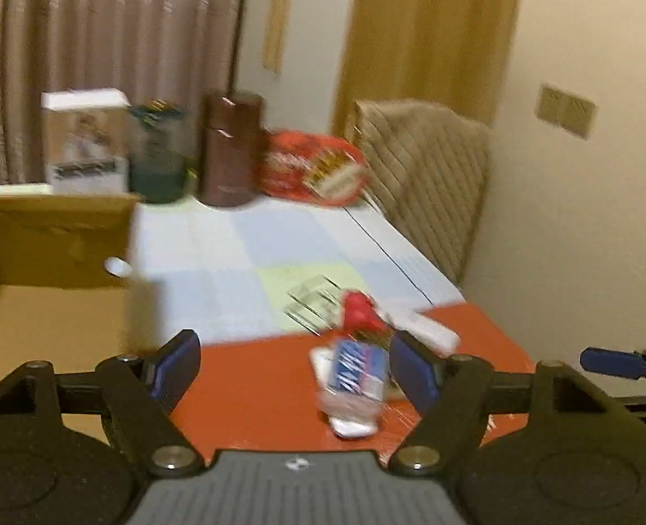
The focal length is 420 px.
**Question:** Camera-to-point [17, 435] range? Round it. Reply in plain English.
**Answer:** Roughly 5 centimeters from the viewpoint.

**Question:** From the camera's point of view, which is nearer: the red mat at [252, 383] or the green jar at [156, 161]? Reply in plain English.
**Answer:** the red mat

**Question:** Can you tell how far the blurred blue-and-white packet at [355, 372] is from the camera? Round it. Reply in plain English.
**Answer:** Around 38 centimeters.

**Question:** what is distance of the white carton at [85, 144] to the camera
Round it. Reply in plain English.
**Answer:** I'd estimate 55 centimeters.

